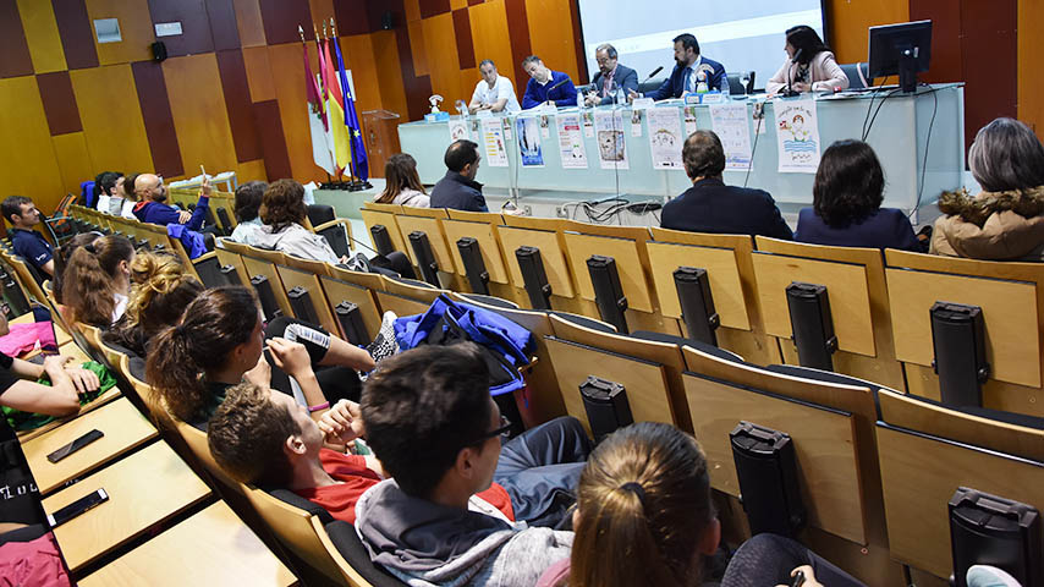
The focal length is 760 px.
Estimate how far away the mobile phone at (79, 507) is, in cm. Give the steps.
Edges: (49, 522), (107, 492)
Real size across the view ≈ 18.1 cm
Apparent size = √((107 − 49)² + (522 − 492)²) = 65 px
Distance from the camera = focal length × real size / apparent size = 760 × 18.1 / 65 = 211.6 cm
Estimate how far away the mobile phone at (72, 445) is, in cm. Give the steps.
Edges: (48, 461), (102, 431)
Real size across the view ≈ 20.4 cm
Apparent size = √((102 − 48)² + (461 − 431)²) = 62 px
Distance from the camera = focal length × real size / apparent size = 760 × 20.4 / 62 = 250.1 cm
